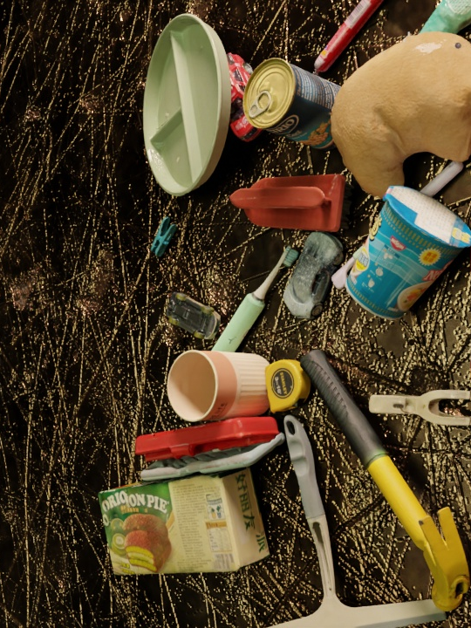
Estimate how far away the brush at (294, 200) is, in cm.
92.3
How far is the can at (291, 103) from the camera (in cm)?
89.1
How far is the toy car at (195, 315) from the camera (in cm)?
104.6
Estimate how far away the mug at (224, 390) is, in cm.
96.3
